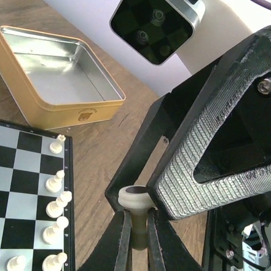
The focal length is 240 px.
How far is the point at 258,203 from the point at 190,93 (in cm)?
36.2

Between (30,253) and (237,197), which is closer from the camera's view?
(237,197)

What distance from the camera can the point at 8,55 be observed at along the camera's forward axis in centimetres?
37.8

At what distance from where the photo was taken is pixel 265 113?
100 millimetres

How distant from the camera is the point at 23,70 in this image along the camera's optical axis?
1.173 ft

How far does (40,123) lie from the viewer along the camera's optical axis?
0.368 meters

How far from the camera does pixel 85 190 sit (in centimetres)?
35.6

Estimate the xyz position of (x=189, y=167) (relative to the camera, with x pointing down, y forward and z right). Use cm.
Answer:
(1.2, 8.9, 2.0)

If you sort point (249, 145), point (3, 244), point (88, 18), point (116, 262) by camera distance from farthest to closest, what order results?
point (88, 18) → point (3, 244) → point (249, 145) → point (116, 262)

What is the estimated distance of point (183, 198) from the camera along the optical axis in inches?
3.44

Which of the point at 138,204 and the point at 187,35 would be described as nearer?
the point at 138,204

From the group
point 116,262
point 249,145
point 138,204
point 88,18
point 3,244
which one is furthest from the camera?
point 88,18

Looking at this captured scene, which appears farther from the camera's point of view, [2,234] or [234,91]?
[2,234]

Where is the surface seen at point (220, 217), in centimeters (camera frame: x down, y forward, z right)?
(16.3, 47.2, 16.9)

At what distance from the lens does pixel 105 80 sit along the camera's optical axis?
0.507m

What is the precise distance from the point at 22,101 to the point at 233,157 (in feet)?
1.116

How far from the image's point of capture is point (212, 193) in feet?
0.296

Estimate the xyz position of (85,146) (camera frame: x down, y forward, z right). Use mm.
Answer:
(19, 411, -86)

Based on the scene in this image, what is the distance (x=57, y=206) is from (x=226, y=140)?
223 millimetres

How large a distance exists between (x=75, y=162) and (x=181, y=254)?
0.333 meters

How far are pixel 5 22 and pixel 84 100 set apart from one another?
0.791 ft

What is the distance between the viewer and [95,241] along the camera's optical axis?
1.027 ft

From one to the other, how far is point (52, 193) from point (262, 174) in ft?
0.875
